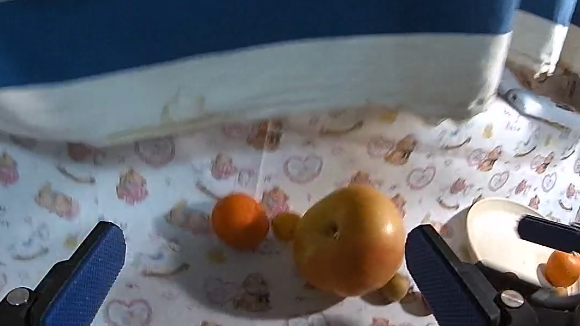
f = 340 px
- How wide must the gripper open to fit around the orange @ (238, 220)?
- 5.0 centimetres.
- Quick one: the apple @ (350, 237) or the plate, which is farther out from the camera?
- The plate.
